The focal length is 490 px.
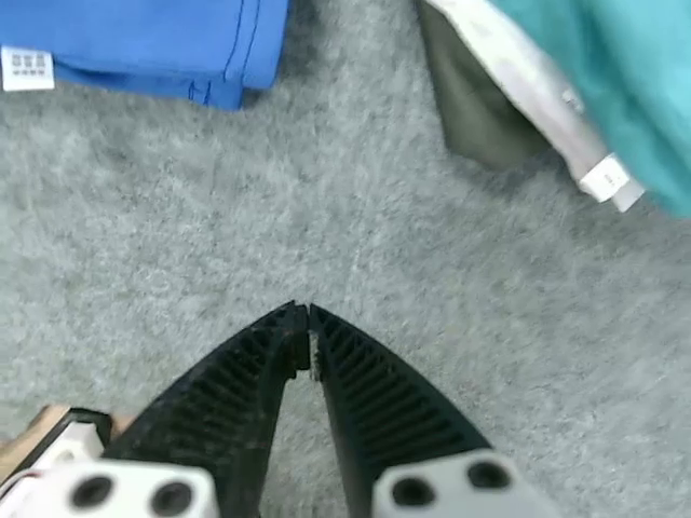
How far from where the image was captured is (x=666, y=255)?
246 millimetres

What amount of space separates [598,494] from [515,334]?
108 millimetres

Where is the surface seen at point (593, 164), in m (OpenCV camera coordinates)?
(0.101, -0.035, 0.197)

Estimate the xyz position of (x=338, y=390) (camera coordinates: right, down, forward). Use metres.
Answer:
(0.000, 0.029, 0.103)

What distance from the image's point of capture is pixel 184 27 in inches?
6.40

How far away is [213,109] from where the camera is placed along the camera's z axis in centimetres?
19.6

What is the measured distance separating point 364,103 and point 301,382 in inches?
4.92

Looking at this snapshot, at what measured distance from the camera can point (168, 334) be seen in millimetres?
207

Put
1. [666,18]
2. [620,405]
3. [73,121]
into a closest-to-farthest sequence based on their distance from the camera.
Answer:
[666,18] → [73,121] → [620,405]

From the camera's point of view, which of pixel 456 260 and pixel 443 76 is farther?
pixel 456 260

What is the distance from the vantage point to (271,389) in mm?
107

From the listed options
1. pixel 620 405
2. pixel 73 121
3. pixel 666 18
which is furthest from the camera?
pixel 620 405

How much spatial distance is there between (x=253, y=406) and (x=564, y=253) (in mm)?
188

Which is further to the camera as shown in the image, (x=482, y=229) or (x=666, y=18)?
(x=482, y=229)

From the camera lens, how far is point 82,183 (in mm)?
193

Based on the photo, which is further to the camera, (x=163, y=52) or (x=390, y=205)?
(x=390, y=205)

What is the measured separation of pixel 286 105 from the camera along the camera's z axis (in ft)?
0.657

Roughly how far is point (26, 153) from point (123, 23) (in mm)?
67

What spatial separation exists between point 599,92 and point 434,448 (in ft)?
0.453

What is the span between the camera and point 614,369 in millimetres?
251

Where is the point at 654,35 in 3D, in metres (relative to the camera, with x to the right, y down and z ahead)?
(0.094, -0.065, 0.146)

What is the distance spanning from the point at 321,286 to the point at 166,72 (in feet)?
0.338

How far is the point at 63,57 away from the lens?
0.526 ft
